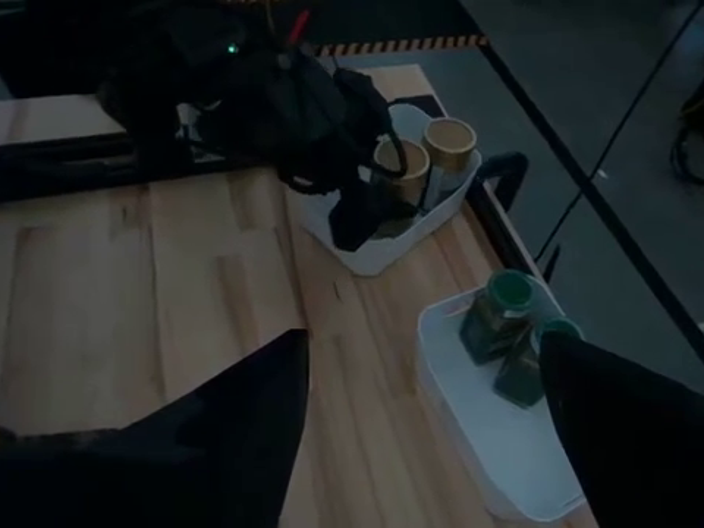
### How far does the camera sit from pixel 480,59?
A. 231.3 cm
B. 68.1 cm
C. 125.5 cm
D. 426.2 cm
A. 231.3 cm

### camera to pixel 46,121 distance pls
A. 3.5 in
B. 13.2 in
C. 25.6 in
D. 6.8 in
C. 25.6 in

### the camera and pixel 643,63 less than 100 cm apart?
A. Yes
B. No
B. No

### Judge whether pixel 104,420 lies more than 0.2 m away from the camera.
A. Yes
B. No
A. Yes

